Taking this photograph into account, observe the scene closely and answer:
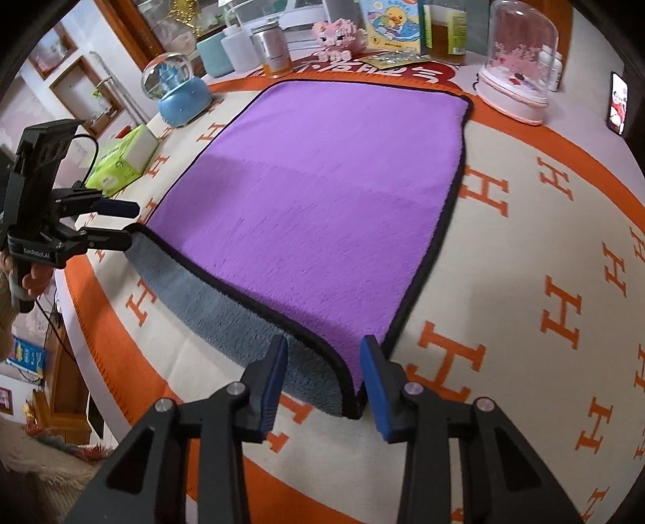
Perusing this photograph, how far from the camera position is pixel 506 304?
0.442 ft

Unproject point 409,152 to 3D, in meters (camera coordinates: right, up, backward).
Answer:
(0.077, 0.111, -0.191)

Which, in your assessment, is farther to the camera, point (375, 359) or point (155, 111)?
point (155, 111)

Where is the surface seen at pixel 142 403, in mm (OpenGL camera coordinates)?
(-171, -119, -163)

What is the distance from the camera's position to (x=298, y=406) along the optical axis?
0.143 m

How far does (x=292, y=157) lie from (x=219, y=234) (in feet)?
0.329

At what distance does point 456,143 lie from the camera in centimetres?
18.3

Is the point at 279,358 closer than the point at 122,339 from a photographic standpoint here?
Yes

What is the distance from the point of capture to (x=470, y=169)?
7.01 inches

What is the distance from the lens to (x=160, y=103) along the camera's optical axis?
0.284m

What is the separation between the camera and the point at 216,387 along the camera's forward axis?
0.157 meters

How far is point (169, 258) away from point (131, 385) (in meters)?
0.136

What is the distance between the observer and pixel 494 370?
0.123m

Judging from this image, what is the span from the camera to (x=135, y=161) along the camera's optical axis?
0.934 feet

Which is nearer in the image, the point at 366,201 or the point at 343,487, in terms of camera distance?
the point at 343,487

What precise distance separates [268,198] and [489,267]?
0.187 meters

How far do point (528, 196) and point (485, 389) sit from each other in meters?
0.170
